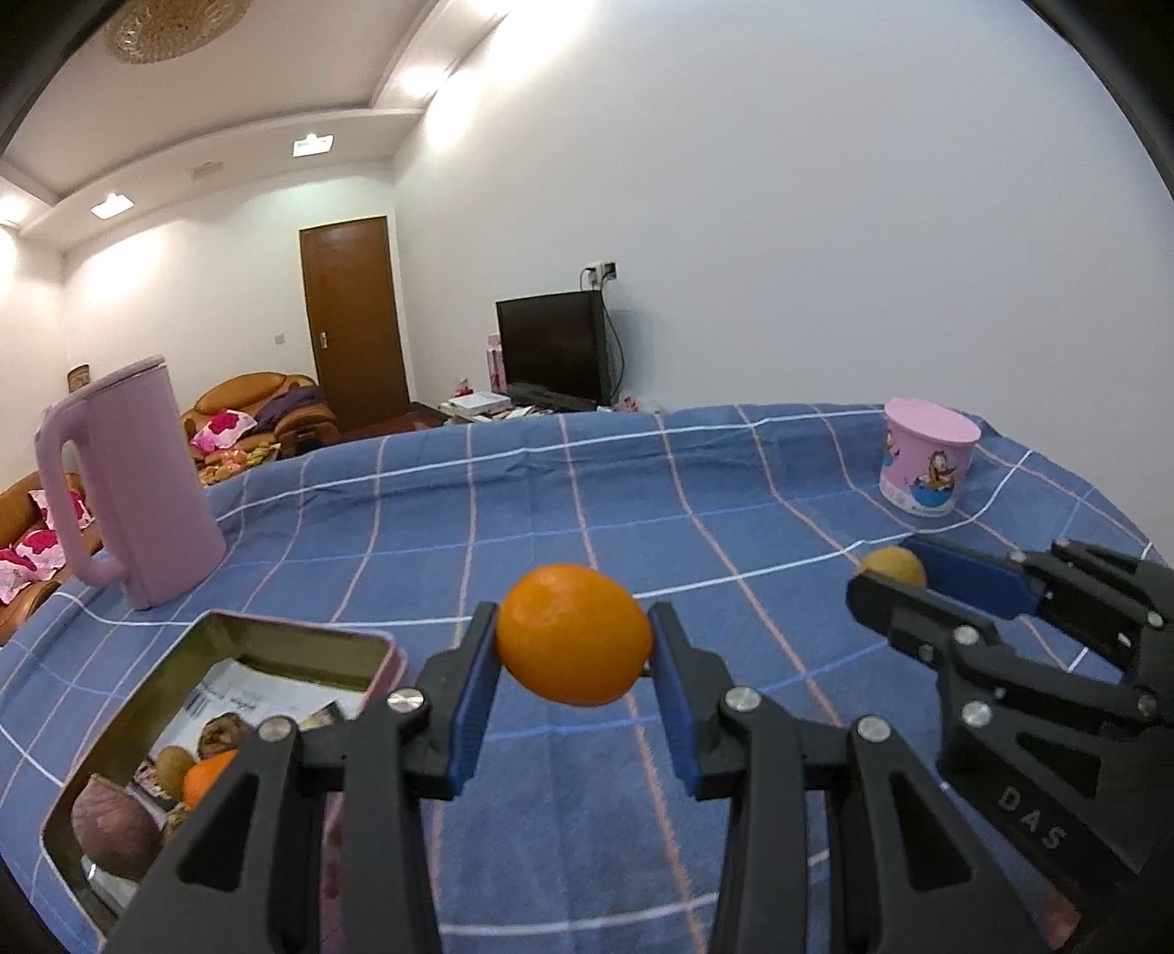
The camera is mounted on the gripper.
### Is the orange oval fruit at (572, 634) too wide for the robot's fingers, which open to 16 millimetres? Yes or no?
yes

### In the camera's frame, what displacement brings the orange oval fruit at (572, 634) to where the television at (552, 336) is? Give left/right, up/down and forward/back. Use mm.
91 millimetres to the left, 708 millimetres up and 1658 millimetres forward

